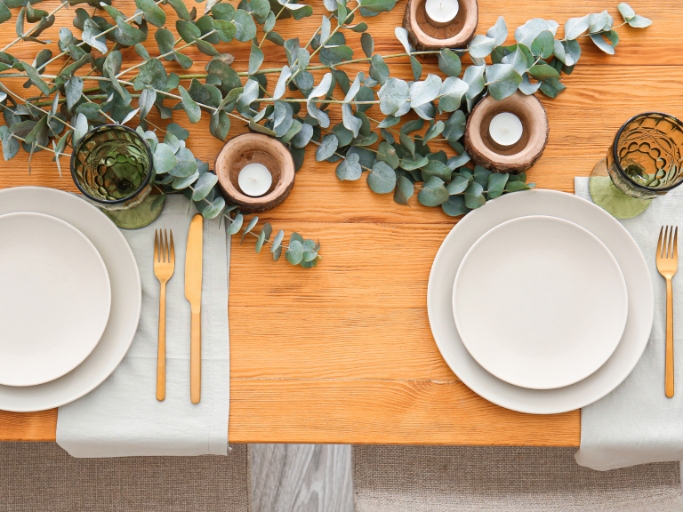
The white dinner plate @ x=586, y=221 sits 71.1 cm from the camera.
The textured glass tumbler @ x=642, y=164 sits 73.0 cm from the camera.
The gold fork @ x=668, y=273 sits 70.9 cm from the camera.
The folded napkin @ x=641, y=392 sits 69.8 cm from the camera.
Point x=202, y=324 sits 70.4 cm from the camera.
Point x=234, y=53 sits 73.8 cm from the camera.
